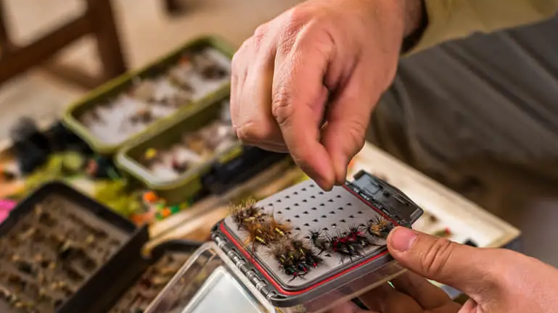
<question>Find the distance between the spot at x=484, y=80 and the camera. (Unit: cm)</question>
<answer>73.3 cm</answer>
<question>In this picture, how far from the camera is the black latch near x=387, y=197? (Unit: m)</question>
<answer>0.534 m</answer>
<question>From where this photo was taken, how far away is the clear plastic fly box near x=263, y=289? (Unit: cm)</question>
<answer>49.3 cm</answer>
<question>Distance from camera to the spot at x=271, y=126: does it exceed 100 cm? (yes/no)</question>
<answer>No</answer>
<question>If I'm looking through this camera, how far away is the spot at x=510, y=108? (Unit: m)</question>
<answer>0.730 m</answer>
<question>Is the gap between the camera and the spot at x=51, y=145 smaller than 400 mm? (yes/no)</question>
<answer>No</answer>
